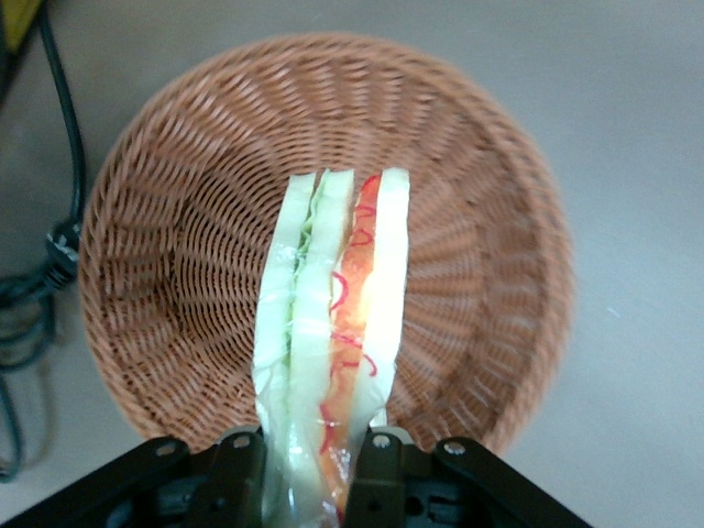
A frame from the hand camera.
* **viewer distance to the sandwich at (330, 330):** 0.13 m.
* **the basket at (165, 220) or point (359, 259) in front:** Point (359, 259).
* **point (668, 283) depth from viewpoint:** 0.29 m.
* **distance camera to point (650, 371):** 0.30 m.
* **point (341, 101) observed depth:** 0.26 m.
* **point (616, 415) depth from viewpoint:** 0.31 m.
